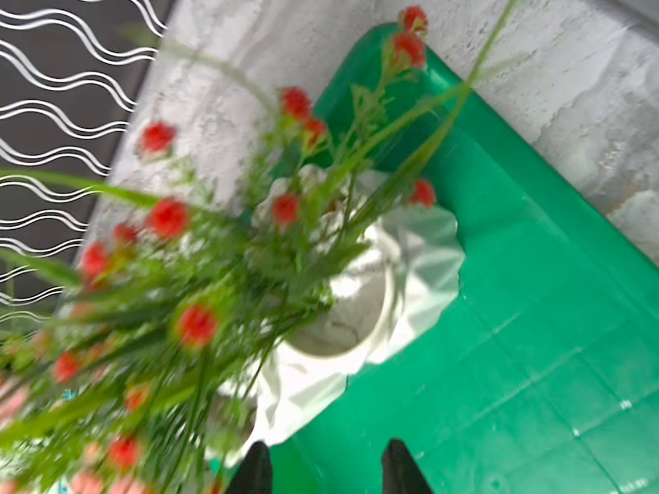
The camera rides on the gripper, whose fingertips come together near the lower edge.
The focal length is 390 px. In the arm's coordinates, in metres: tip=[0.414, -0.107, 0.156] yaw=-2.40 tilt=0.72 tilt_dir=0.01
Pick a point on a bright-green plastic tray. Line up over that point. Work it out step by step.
Bright-green plastic tray: at (605, 493)
Where the gripper would land: (474, 344)
Gap right in the image ≈ 0.059 m
Gap up in the image ≈ -0.057 m
Image right, in the arm's axes = (cos(yaw), sin(yaw)) = (cos(-2.40), sin(-2.40)) = (-0.737, -0.675)
Image up, in the arm's axes = (-sin(yaw), cos(yaw)) = (0.675, -0.737)
Move = gap right · image right + gap up · image up = 0.059 · (-0.737, -0.675) + (-0.057) · (0.675, -0.737) = (-0.082, 0.002) m
Target = tip + move = (0.414, -0.107) + (-0.082, 0.002) = (0.332, -0.105) m
Length of the move = √((-0.082)² + 0.002²) = 0.082 m
Lined up before the move (within 0.02 m)? 0.082 ≥ 0.02, so no
